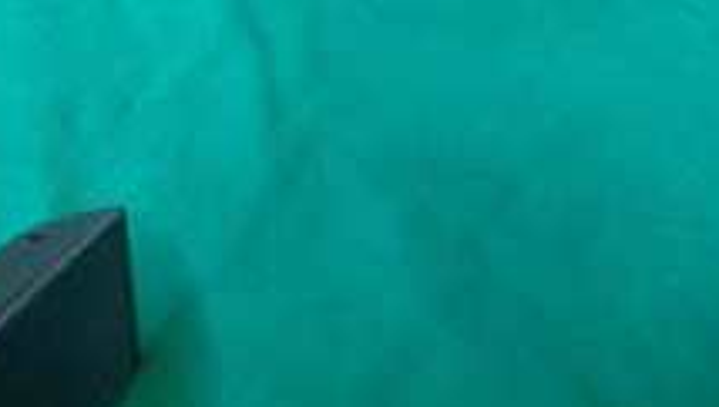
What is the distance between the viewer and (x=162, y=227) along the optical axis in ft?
0.31

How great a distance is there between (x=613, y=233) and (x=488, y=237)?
1.6 cm

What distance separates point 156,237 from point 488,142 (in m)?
0.05

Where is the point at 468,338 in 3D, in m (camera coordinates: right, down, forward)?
(0.013, 0.016, 0.088)

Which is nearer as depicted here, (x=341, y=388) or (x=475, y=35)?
(x=341, y=388)

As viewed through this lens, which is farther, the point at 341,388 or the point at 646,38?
the point at 646,38

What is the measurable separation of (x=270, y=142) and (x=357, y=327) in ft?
0.09

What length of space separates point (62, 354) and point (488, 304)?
48 mm

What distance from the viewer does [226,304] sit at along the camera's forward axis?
0.09 meters

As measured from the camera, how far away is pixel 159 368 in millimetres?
90

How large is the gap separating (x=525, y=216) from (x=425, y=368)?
0.079ft

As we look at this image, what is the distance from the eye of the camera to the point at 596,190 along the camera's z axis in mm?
96

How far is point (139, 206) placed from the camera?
0.10m

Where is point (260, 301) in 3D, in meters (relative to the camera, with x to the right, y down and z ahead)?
(-0.012, 0.012, 0.091)

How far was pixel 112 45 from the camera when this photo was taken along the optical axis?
0.11 meters

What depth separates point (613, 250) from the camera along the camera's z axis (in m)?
0.09

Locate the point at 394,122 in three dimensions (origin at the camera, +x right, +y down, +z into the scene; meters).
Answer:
(0.005, -0.011, 0.101)

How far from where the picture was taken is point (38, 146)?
100mm

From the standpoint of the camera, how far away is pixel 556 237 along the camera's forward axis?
93mm
